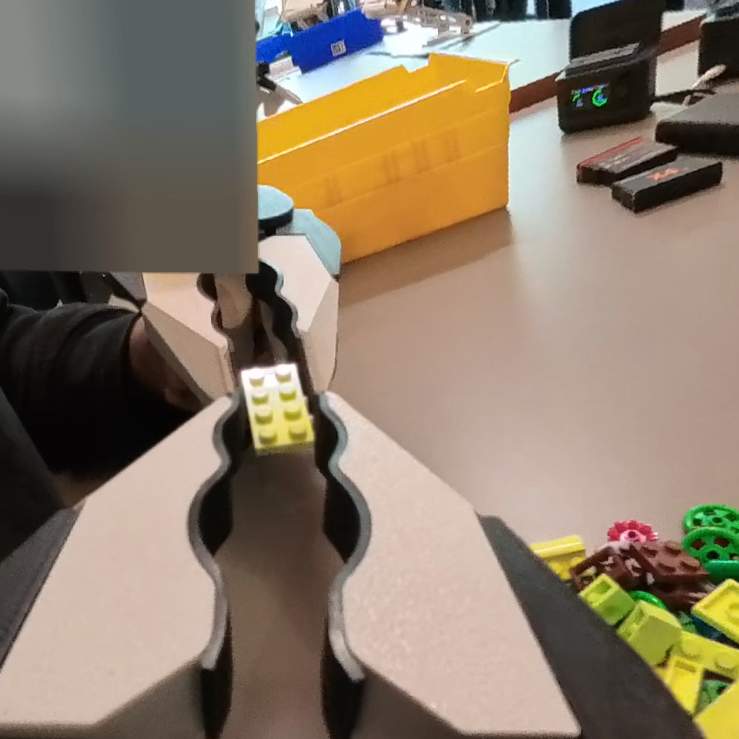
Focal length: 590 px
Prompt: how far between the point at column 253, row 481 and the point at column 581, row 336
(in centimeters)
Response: That's roughly 19.1 cm.

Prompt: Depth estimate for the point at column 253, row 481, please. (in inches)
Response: Roughly 11.8 in.

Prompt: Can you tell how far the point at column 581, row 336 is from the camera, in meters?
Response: Depth: 0.340 m.

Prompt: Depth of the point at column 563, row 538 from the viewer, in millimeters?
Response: The point at column 563, row 538 sits about 217 mm away.

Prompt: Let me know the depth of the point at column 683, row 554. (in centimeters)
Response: 20.0 cm.

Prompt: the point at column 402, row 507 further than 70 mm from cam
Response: Yes.

